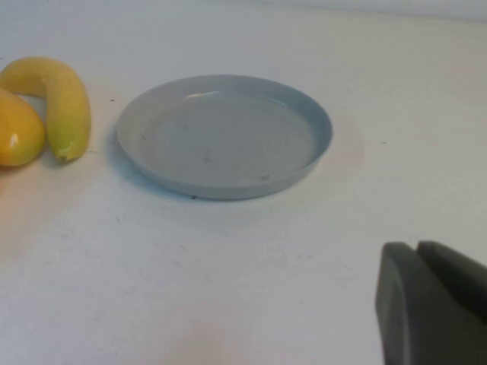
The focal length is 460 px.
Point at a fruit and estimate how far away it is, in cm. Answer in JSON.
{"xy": [15, 129], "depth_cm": 36.0}
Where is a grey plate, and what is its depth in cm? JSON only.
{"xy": [224, 134], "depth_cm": 43.2}
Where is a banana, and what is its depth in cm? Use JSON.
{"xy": [56, 99], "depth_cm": 40.5}
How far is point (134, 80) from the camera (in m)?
0.522
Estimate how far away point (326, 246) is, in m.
0.328
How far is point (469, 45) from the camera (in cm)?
64.1
